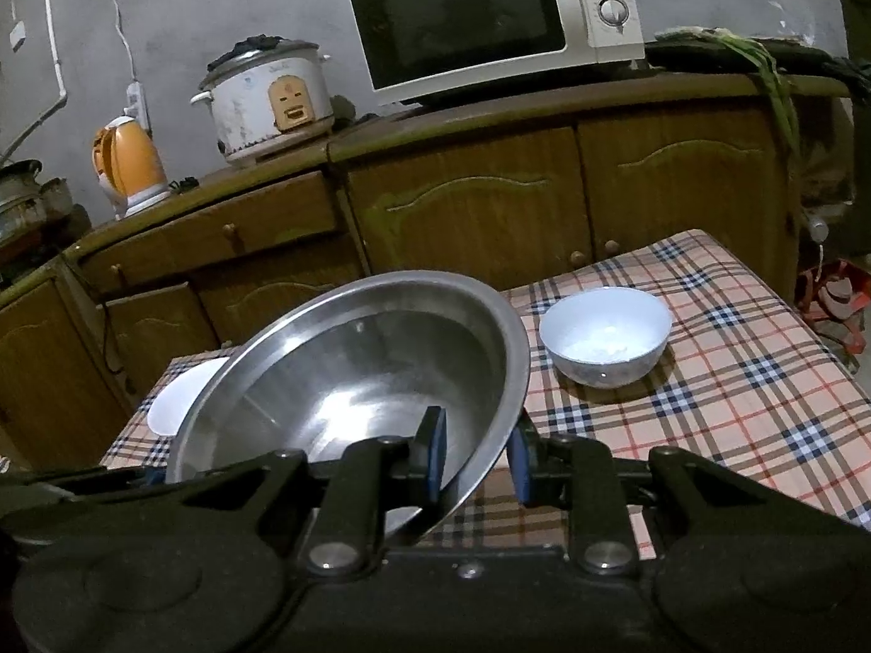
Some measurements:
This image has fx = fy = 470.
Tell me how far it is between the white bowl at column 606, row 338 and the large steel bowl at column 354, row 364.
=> 33.1 centimetres.
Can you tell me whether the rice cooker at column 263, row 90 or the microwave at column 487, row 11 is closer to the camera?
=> The microwave.
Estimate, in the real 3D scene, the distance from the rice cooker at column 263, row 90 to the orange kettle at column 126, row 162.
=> 40.1 centimetres.
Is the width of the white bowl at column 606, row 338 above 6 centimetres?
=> Yes.
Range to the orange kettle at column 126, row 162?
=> 83.8 centimetres.
